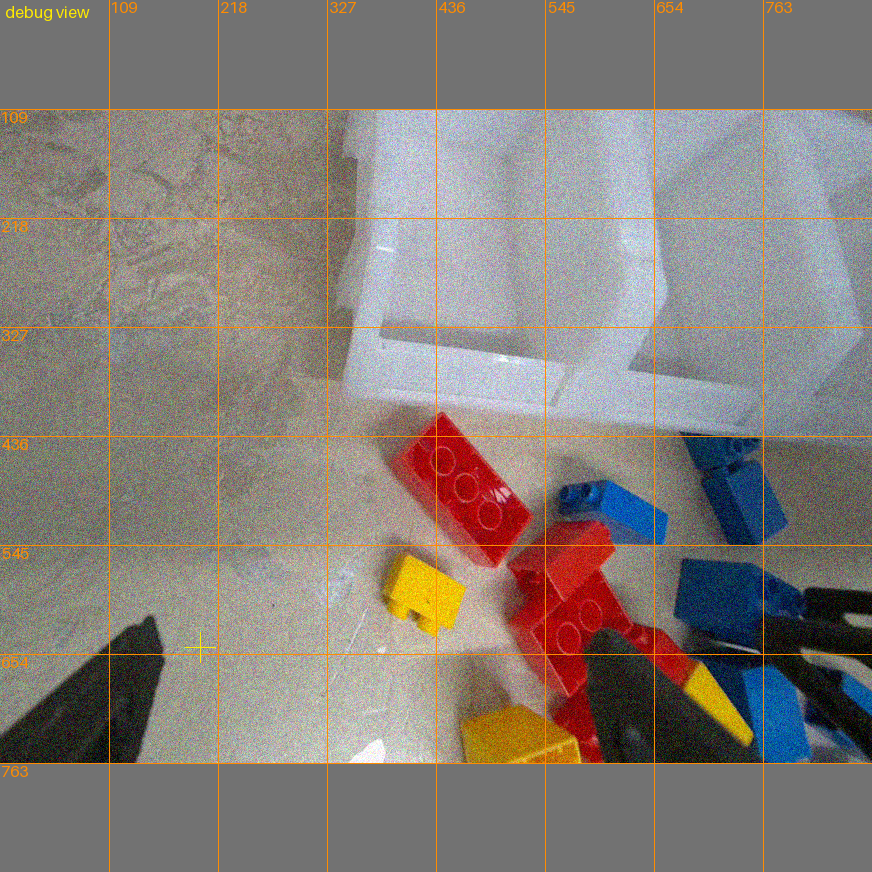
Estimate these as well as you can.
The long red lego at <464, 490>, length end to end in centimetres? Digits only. 6.5
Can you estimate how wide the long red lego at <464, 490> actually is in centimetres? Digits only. 3.6
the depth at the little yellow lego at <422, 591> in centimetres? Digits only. 19.9
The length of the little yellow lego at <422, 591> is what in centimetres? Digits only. 3.6
